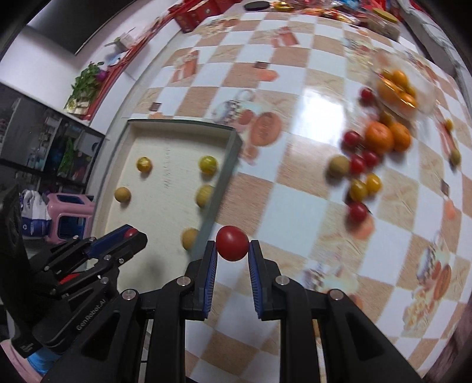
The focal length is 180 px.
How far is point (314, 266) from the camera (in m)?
0.170
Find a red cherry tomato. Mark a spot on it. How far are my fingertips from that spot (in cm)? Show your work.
Where the fingertips would meet: pixel (233, 251), depth ≈ 12.9 cm
Red cherry tomato: pixel (232, 239), depth ≈ 10.9 cm
Forward = object depth - fingertip depth = 10.9 - 12.9 = -2.0 cm
Right of the fingertips ≈ -0.1 cm
Down from the fingertips ≈ -1.3 cm
Total distance = sqrt(forward^2 + right^2 + down^2) = sqrt((-2.0)^2 + (-0.1)^2 + (-1.3)^2) = 2.4 cm
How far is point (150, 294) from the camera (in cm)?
7.0
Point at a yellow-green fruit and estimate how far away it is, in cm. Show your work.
Pixel: (203, 194)
Edge pixels: (199, 206), (207, 184)
Span in the image = sqrt((207 - 199)^2 + (206 - 184)^2) = 23 px
Real span ≈ 2.6 cm
Depth = focal length * real span / span in the image = 180 * 2.6 / 23 = 20.3 cm
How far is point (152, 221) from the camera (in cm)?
23.8
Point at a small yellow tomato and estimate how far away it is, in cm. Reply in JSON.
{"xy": [372, 181], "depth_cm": 14.7}
